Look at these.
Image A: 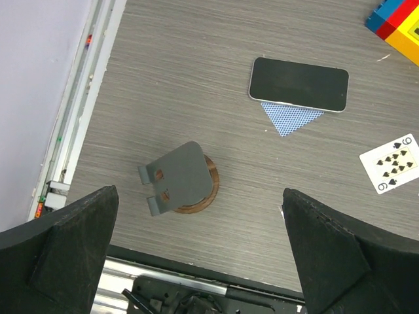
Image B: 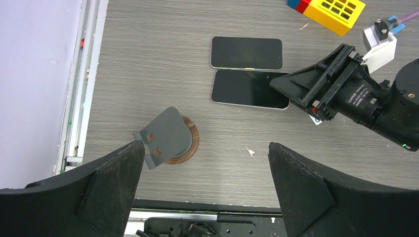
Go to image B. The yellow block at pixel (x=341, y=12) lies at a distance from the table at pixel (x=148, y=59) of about 39.9 centimetres.
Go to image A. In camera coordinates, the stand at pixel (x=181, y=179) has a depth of 34.4 centimetres.
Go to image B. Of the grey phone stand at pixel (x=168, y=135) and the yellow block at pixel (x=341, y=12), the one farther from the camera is the yellow block.
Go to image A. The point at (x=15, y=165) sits 41.5 centimetres from the camera.
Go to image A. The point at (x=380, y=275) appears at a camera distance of 6.8 centimetres.
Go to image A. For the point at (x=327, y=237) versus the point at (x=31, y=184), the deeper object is the point at (x=31, y=184).
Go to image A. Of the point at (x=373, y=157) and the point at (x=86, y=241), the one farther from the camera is the point at (x=373, y=157).
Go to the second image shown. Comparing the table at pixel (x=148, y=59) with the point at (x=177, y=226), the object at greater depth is the table at pixel (x=148, y=59).
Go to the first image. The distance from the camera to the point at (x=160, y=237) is 40.9 centimetres.
